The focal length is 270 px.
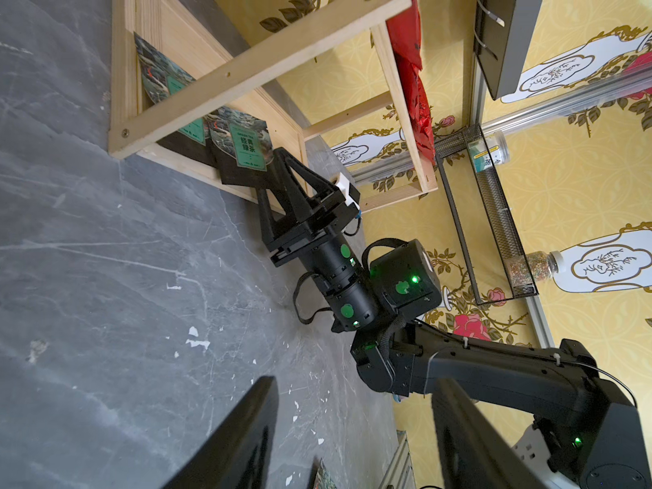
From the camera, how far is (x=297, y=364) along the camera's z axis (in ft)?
1.219

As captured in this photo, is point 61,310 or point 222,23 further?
point 222,23

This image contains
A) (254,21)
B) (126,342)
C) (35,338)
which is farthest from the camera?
(254,21)

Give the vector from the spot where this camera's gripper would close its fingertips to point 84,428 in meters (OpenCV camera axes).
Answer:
(-0.146, 0.050, 0.077)

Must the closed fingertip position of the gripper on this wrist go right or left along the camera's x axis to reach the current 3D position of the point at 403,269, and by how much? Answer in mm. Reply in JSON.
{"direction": "right", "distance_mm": 72}

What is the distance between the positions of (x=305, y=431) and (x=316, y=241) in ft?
0.777

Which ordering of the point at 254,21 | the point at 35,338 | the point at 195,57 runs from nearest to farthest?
the point at 35,338, the point at 195,57, the point at 254,21

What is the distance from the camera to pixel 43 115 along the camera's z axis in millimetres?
189

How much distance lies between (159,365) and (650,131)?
1.112 meters

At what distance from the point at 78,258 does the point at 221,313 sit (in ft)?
0.389

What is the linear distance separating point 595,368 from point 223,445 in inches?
14.08

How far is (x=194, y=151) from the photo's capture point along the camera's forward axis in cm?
25.8

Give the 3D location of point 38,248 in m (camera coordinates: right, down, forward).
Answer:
(-0.164, 0.002, 0.173)

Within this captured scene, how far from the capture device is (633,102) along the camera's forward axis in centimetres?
65.3

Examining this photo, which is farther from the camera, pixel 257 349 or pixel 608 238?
pixel 608 238

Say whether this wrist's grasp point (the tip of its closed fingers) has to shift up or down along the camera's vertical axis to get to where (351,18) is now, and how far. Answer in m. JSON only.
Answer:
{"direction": "up", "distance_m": 0.159}

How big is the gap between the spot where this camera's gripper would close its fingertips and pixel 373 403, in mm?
564

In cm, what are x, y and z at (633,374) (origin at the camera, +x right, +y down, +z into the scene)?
(69.6, 27.7, 55.9)

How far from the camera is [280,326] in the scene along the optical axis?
35.7cm

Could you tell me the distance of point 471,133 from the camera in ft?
2.403

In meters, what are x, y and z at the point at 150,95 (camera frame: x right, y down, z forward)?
(-0.137, -0.110, 0.226)

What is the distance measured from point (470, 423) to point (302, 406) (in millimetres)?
333

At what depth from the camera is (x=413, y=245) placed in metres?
0.277

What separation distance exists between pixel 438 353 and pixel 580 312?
609 millimetres

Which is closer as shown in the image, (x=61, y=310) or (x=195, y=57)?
(x=61, y=310)

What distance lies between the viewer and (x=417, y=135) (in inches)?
11.75

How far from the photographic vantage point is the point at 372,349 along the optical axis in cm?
28.7
